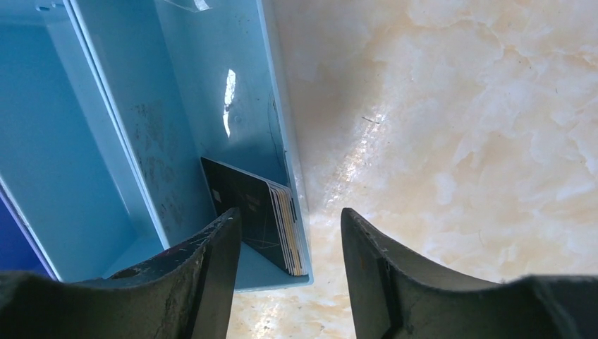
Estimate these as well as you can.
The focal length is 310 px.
Prompt: The surface at (402,227) is how far from the surface at (51,25)? Use a full sentence.
Response: The estimated distance from the surface at (402,227) to the surface at (51,25) is 276 mm.

Prompt: The surface at (25,261) is how far from the surface at (51,224)? Use a full sentence.
Response: The estimated distance from the surface at (25,261) to the surface at (51,224) is 65 mm.

Prompt: The surface at (128,236) is how far from the surface at (404,195)? Use a full sentence.
Response: The estimated distance from the surface at (128,236) to the surface at (404,195) is 214 mm.

Prompt: What's the distance to the surface at (51,25) from the camera position? Use a full sentence.
Response: The camera sees the surface at (51,25) at a depth of 194 mm.

Prompt: I want the one farther from the camera, the surface at (51,224) or the surface at (128,236). Use a full sentence.
Response: Comparing how far the surface at (51,224) and the surface at (128,236) are from the camera, the farther is the surface at (128,236).

Prompt: For this image, is the surface at (402,227) less than 500 mm away from the camera? Yes or no?
Response: yes

Prompt: How far does the camera sit from the surface at (404,195)? Use a full sentence.
Response: The camera is separated from the surface at (404,195) by 221 mm.

Prompt: Camera-to-surface at (25,261) range? Use a full sentence.
Response: The estimated depth of the surface at (25,261) from the camera is 213 mm.

